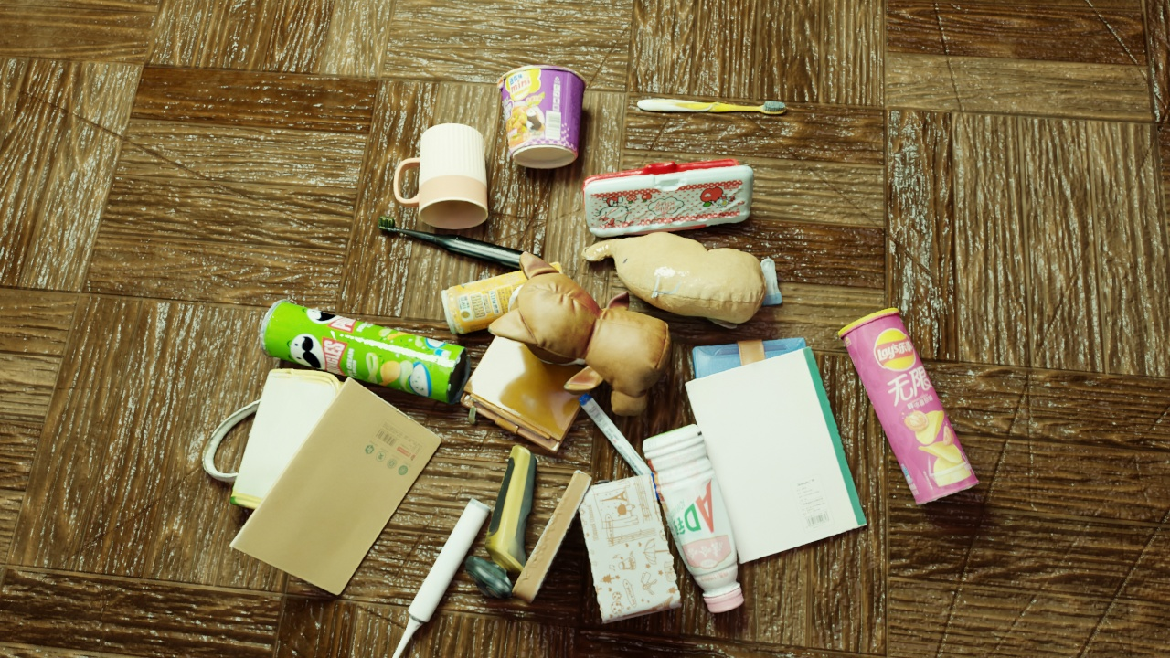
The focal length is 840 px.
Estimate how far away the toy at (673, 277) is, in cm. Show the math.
Opposite edges: (583, 252), (764, 296)
True span across the view ≈ 21.7 cm
Span in pixels = √((764 - 583)² + (296 - 252)²) = 186 px
Depth = focal length × true span / span in pixels = 840 × 21.7 / 186 = 98.0 cm
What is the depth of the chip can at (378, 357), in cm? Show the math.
Opposite edges: (261, 322), (469, 377)
True span across the view ≈ 25.3 cm
Span in pixels = √((469 - 261)² + (377 - 322)²) = 215 px
Depth = focal length × true span / span in pixels = 840 × 25.3 / 215 = 98.8 cm
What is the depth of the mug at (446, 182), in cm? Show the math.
Opposite edges: (441, 123), (441, 229)
True span across the view ≈ 13.0 cm
Span in pixels = 229 - 123 = 106 px
Depth = focal length × true span / span in pixels = 840 × 13.0 / 106 = 103.0 cm
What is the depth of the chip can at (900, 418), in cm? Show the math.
Opposite edges: (866, 315), (949, 495)
True span across the view ≈ 22.2 cm
Span in pixels = √((949 - 866)² + (495 - 315)²) = 198 px
Depth = focal length × true span / span in pixels = 840 × 22.2 / 198 = 94.2 cm
